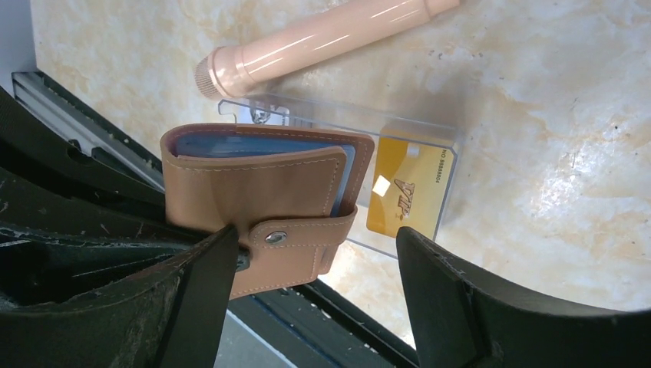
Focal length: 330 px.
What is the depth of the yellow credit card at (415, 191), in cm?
24.8
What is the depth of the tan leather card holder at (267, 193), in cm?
14.5
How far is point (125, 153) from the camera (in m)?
0.473
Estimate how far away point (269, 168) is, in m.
0.123
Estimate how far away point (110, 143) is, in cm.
47.8
